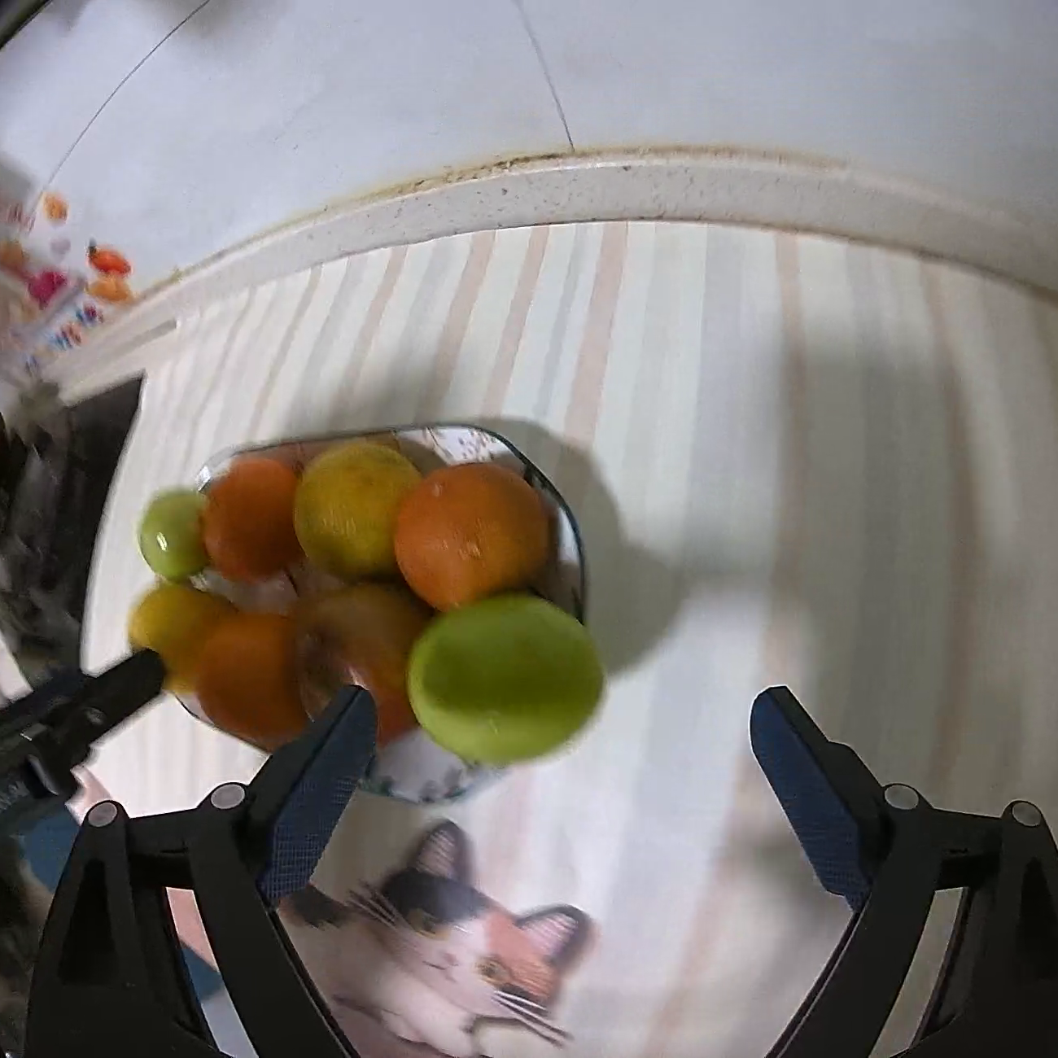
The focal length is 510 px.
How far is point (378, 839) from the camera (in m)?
0.207
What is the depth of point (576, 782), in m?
0.192
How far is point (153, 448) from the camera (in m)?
0.324
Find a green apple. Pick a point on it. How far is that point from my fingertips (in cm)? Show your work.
Where the fingertips would meet: pixel (566, 692), depth ~ 12.9 cm
Green apple: pixel (504, 675), depth ~ 12.9 cm
Forward = object depth - fingertip depth = 12.9 - 12.9 = 0.0 cm
Right of the fingertips ~ -1.6 cm
Down from the fingertips ~ -0.4 cm
Straight-line distance = sqrt(forward**2 + right**2 + down**2) = sqrt(0.0**2 + (-1.6)**2 + (-0.4)**2) = 1.6 cm
